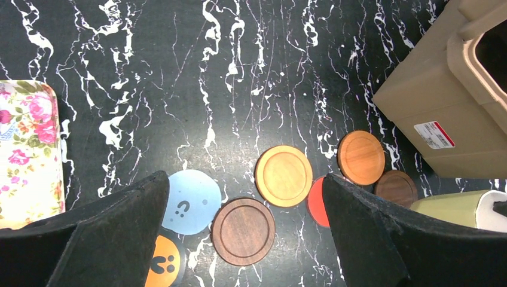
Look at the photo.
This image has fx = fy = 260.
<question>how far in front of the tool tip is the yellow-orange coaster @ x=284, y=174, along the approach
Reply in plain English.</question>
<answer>The yellow-orange coaster @ x=284, y=174 lies ahead of the gripper tips, along the gripper axis, by 12.8 centimetres.</answer>
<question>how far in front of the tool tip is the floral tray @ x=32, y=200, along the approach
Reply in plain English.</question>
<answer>The floral tray @ x=32, y=200 lies ahead of the gripper tips, along the gripper axis, by 5.4 centimetres.</answer>
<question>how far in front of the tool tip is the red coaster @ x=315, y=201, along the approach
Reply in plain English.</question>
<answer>The red coaster @ x=315, y=201 lies ahead of the gripper tips, along the gripper axis, by 10.4 centimetres.</answer>
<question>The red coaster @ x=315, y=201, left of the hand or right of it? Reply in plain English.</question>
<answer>Horizontally, the red coaster @ x=315, y=201 is offset from the gripper to the right.</answer>
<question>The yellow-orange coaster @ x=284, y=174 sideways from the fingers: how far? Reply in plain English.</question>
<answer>The side offset from the fingertips to the yellow-orange coaster @ x=284, y=174 works out to 5.4 centimetres to the right.</answer>
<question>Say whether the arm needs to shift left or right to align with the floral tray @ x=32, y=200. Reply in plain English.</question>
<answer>From the hand's current position, the floral tray @ x=32, y=200 is to the left.</answer>
